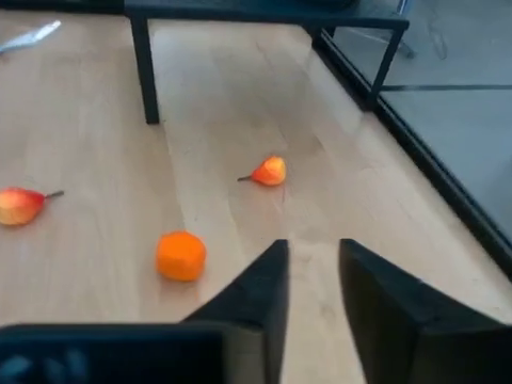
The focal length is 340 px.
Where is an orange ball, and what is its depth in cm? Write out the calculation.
Position in the image: (181, 250)
Endpoints: (180, 230), (180, 281)
Span in the image = 281 − 230 = 51 px
Physical span ≈ 4.0 cm
Depth = focal length × physical span ÷ span in the image = 340 × 4.0 ÷ 51 = 26.7 cm
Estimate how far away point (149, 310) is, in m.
0.266
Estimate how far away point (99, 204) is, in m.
0.324
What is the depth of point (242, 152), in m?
0.409
